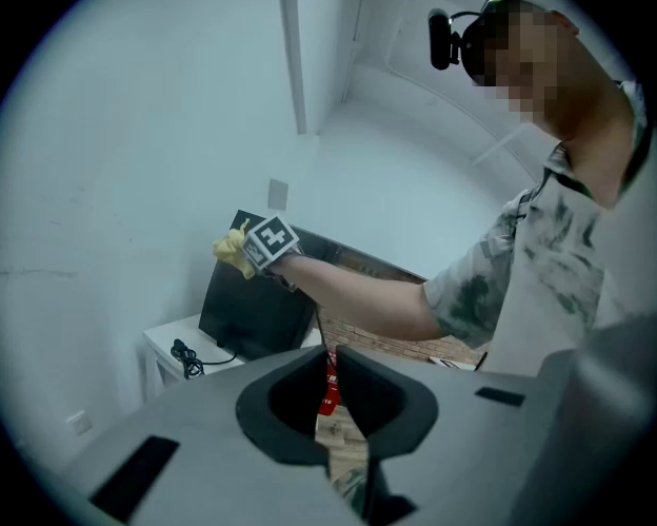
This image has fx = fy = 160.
Q1. Between the surface at (270, 121) and the surface at (256, 311), which is further from where the shot was taken?
A1. The surface at (270, 121)

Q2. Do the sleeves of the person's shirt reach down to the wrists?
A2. No, they are short.

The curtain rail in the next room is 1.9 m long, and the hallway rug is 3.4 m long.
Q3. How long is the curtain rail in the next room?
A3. 1.9 m

Q4. Do you think the surface at (365, 239) or the surface at (315, 332) is closer to the camera?
A4. The surface at (315, 332)

Q5. The point at (252, 306) vs the cloth at (234, 252), which is nearer the lens?
A5. The cloth

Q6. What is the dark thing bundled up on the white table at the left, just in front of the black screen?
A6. It is a coiled black cable.

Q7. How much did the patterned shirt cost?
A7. Can't tell from the photo.

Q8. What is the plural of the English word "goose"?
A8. The plural of "goose" is "geese".

Q9. How much distance lies between the cloth at (234, 252) and the surface at (400, 263), point to point? A rough figure will do.
A9. 1188 millimetres

